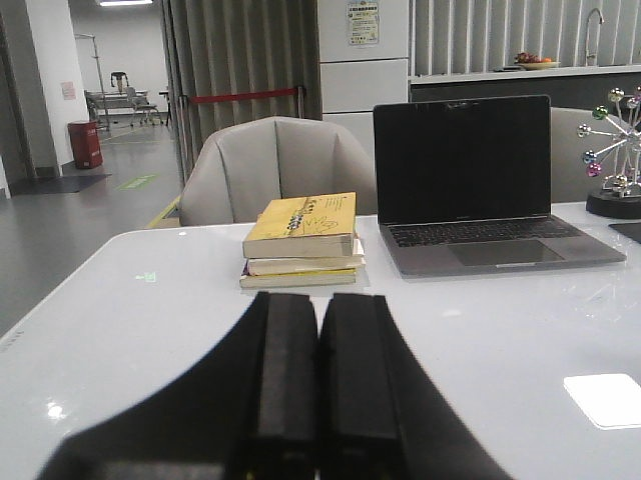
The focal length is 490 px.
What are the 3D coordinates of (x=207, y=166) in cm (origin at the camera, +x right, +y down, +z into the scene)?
(-25.1, -11.9, 109.5)

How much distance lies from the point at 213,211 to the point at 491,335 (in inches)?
29.22

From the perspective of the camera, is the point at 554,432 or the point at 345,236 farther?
the point at 345,236

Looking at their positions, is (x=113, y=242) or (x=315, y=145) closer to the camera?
(x=113, y=242)

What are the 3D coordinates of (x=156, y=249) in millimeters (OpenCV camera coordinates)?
(-272, 49, 818)

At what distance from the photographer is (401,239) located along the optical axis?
775 millimetres

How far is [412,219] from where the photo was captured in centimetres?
84.1

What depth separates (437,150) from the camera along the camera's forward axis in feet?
2.707

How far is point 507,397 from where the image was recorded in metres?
0.415

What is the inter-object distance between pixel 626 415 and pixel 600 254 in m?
0.339

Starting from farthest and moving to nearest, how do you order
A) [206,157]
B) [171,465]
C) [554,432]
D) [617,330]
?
[206,157] > [617,330] > [554,432] > [171,465]

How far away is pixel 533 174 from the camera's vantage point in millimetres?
849

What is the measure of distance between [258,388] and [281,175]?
1100 millimetres

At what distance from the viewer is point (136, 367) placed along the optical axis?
1.601ft

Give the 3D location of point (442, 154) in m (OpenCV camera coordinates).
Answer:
(0.203, -0.110, 0.827)

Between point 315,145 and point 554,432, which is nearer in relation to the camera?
point 554,432

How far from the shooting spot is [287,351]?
0.094m

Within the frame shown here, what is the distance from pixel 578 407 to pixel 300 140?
2.846 feet

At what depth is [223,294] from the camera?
0.639m

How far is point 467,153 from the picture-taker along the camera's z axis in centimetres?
83.2

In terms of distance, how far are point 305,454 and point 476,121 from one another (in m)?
0.825

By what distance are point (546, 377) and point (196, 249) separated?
1.810 ft

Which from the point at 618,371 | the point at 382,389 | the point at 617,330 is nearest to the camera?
the point at 382,389
